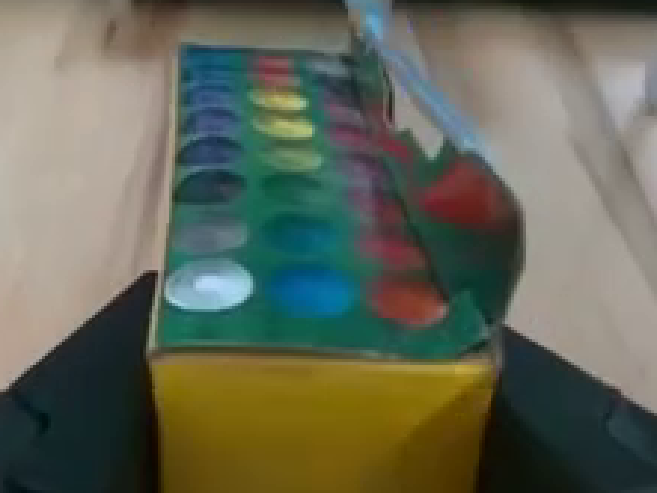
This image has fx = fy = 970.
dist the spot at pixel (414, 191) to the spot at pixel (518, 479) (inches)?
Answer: Just about 1.4 inches.
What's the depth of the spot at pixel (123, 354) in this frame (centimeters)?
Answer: Roughly 8.2 centimeters.
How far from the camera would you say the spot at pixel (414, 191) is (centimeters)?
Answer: Close to 10.2 centimeters.
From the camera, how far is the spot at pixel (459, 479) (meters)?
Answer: That's 0.085 meters.
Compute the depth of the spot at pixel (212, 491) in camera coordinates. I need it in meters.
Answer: That's 0.082 meters.
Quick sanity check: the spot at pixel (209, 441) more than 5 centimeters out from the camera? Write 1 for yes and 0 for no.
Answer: 1
